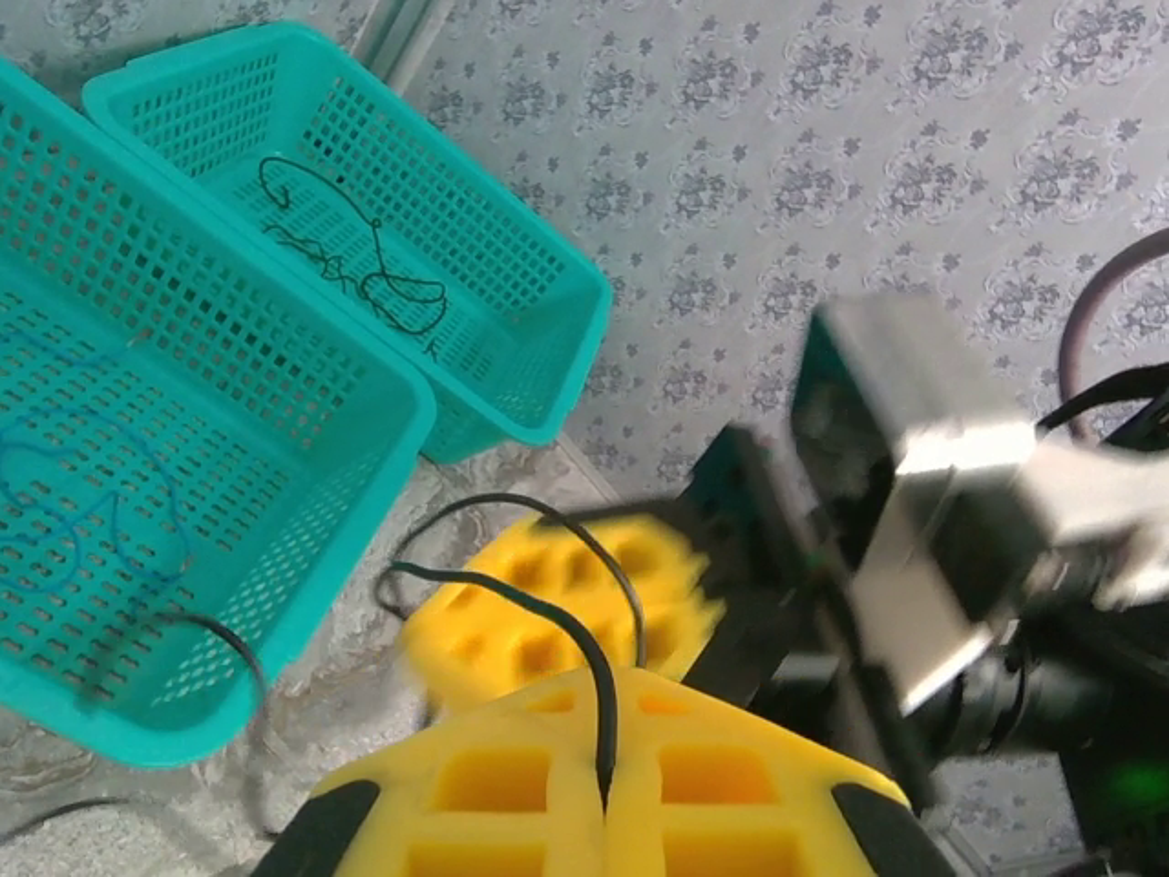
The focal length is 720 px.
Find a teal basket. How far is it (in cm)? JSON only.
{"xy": [305, 150], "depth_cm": 63.5}
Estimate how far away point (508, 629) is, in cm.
15.0
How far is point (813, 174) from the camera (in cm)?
56.2
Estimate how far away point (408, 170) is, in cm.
63.6
